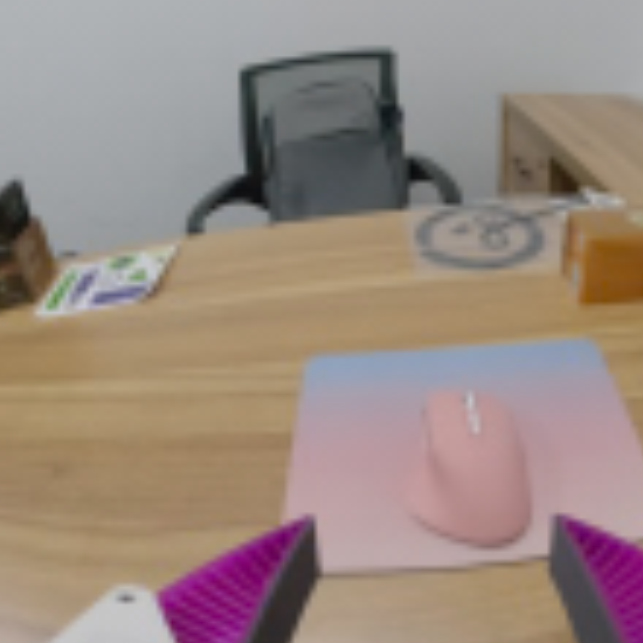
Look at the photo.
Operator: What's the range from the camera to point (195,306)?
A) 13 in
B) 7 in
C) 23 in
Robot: C) 23 in
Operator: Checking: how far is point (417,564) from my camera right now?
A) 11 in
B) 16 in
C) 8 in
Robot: A) 11 in
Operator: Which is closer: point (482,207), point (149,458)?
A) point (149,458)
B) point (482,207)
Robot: A) point (149,458)
